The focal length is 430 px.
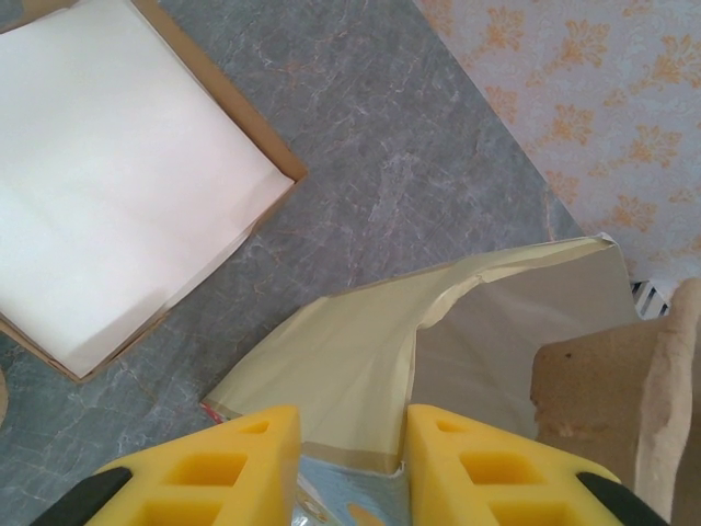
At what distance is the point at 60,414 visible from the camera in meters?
0.275

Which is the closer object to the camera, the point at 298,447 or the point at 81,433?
the point at 298,447

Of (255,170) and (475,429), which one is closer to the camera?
(475,429)

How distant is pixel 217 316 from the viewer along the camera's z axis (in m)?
0.332

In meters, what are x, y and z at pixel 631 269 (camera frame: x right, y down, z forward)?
(0.400, 0.007, 0.596)

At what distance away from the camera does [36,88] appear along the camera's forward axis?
0.281m

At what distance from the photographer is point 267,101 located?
39.1 cm

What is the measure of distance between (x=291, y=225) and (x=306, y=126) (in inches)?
3.92

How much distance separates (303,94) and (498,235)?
10.23 inches

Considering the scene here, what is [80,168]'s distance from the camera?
0.922 feet

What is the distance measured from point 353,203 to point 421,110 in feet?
0.494

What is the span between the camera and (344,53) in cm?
44.3

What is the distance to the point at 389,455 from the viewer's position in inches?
3.54

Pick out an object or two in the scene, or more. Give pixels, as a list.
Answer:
- paper bag (329, 362)

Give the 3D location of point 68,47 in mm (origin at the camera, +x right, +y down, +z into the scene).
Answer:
(-192, -150, 296)

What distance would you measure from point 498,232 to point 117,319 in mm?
390

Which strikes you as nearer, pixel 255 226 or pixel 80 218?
pixel 80 218

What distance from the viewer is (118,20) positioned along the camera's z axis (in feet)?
1.034
